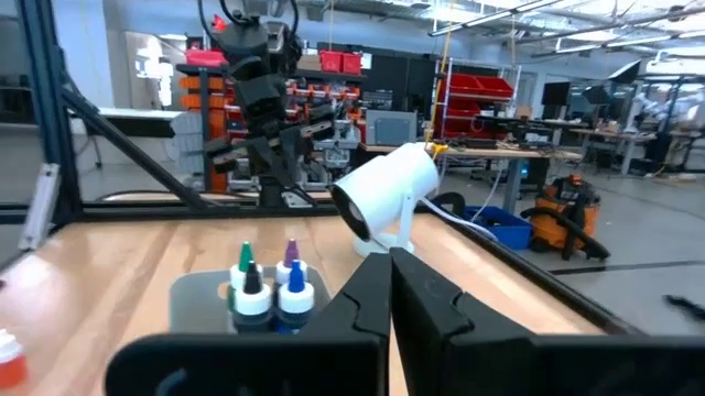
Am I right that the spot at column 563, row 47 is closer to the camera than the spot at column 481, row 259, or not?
no
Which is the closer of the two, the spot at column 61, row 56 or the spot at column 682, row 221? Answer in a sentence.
Comparing the spot at column 61, row 56 with the spot at column 682, row 221, the nearer to the camera is the spot at column 61, row 56.
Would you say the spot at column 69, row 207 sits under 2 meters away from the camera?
yes
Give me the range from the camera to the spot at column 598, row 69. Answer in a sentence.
The depth of the spot at column 598, row 69 is 5.05 meters.
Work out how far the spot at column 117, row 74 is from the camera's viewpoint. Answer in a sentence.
The camera sees the spot at column 117, row 74 at a depth of 4.33 meters.
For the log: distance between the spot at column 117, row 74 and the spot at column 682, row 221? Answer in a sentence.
Between the spot at column 117, row 74 and the spot at column 682, row 221, the distance is 6.50 meters.
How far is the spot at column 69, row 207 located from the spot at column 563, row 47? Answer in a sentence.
In the real scene, the spot at column 69, row 207 and the spot at column 563, row 47 are separated by 5.96 meters, point to point.
